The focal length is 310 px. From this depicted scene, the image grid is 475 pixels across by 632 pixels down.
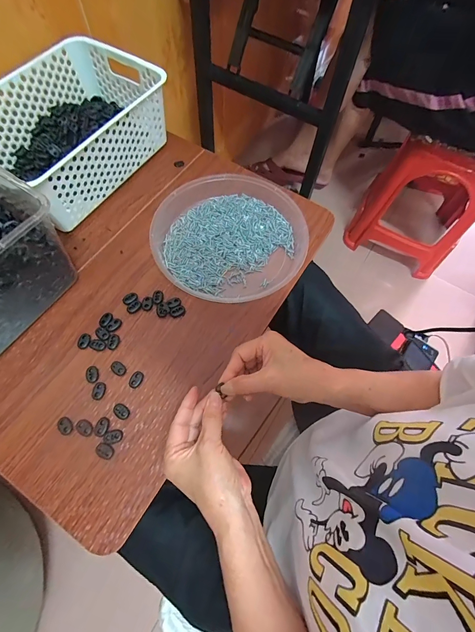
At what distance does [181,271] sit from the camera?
46.6cm

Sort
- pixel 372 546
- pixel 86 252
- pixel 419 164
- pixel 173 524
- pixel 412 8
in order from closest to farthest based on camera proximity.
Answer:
pixel 372 546
pixel 173 524
pixel 86 252
pixel 412 8
pixel 419 164

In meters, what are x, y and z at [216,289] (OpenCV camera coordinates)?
(-0.031, -0.040, 0.460)

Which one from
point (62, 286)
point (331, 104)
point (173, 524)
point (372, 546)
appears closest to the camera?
point (372, 546)

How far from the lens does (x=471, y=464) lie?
20.3cm

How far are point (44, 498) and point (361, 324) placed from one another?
19.45 inches

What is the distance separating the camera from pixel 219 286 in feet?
1.520

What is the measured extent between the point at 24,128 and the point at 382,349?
709 mm

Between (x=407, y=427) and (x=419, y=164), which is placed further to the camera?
(x=419, y=164)

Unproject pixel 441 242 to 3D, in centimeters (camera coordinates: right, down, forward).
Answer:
(68.1, -24.5, 102.4)

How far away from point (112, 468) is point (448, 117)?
97.3 cm

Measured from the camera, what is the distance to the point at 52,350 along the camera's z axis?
42.1cm

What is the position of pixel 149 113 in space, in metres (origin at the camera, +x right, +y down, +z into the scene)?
(-0.143, -0.330, 0.497)

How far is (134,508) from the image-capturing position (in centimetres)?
34.8

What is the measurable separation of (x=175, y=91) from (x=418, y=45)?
610mm

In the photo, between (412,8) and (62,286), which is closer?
(62,286)

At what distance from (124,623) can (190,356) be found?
778mm

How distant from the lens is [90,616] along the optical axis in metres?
0.718

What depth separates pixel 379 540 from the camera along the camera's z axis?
0.222m

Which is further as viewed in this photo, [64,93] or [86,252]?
[64,93]

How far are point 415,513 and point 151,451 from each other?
28.2cm

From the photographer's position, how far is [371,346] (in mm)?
496

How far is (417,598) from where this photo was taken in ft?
0.584
